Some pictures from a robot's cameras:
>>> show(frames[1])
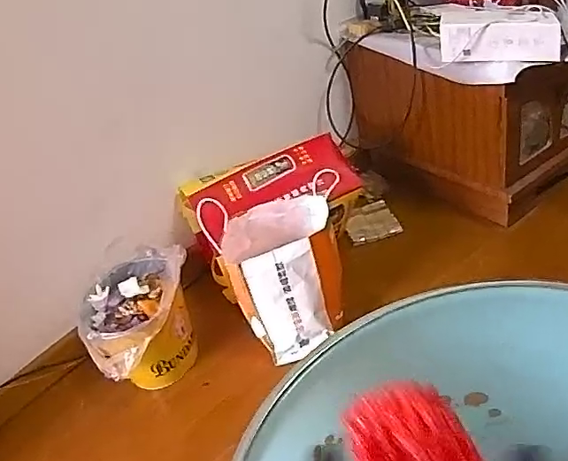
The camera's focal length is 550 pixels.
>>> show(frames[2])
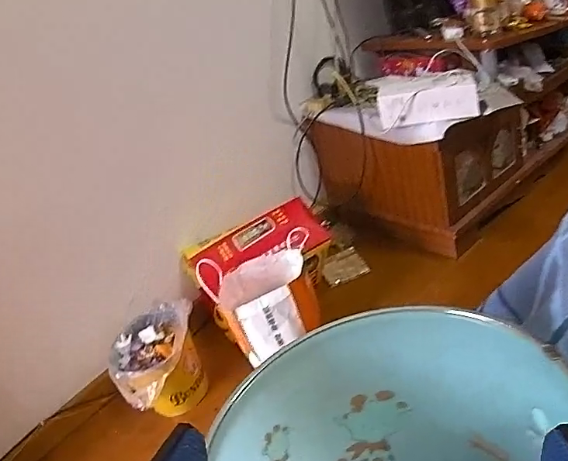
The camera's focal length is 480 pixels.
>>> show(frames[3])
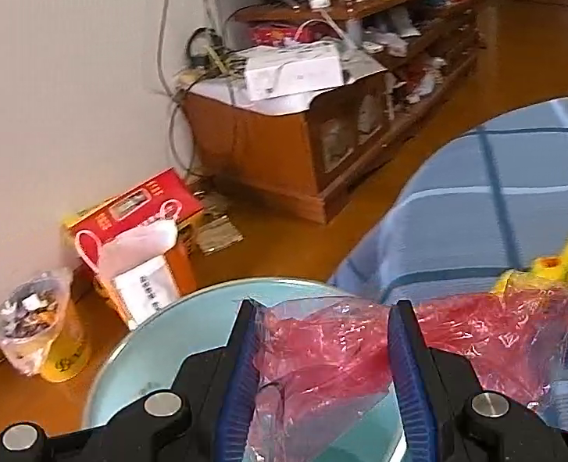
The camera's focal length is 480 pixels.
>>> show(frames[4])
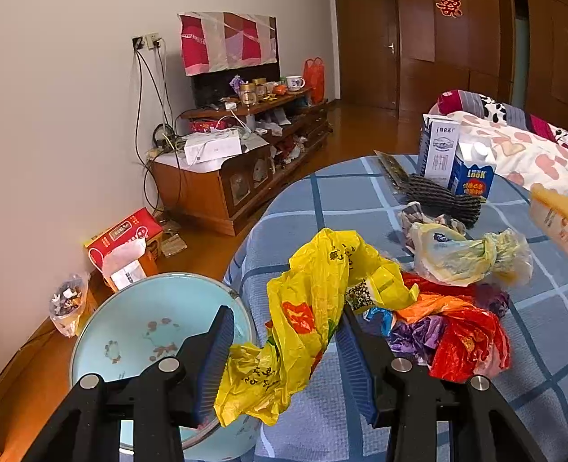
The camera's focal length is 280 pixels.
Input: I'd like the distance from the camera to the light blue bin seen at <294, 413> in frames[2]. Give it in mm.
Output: 321 mm
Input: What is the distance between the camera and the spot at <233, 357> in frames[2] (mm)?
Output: 1193 mm
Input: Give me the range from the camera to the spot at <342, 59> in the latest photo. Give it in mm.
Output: 3387 mm
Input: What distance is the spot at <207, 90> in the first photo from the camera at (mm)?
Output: 1194 mm
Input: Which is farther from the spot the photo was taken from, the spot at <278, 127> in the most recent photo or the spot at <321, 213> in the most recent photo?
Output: the spot at <278, 127> in the most recent photo
